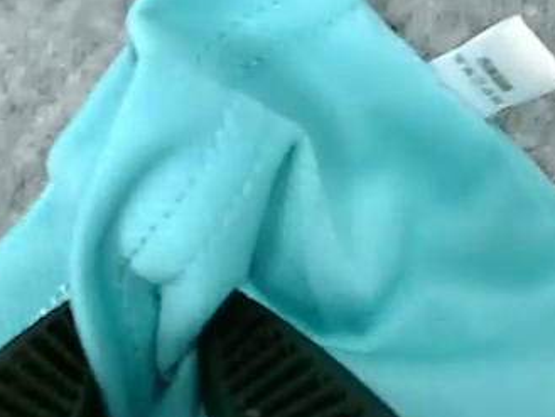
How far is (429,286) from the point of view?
12.9cm

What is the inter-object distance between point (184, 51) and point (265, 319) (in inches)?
1.64

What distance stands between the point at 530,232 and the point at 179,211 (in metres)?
0.057

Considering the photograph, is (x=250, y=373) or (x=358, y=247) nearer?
(x=250, y=373)

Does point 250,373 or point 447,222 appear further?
point 447,222

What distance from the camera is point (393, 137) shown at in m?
0.121

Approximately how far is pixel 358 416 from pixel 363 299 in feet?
0.112

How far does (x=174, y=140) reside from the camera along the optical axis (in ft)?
0.374

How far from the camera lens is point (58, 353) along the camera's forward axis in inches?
4.11

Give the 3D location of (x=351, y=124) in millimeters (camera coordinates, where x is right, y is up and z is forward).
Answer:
(11, 13, 120)

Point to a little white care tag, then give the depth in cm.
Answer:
(501, 66), 12.6 cm

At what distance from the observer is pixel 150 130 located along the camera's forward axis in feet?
0.370

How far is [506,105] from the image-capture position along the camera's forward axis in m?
0.131

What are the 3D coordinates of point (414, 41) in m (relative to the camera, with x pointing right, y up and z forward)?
(0.022, 0.027, 0.127)

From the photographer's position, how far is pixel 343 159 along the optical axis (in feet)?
0.398

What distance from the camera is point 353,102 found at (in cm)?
11.9

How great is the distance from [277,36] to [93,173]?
0.035 meters
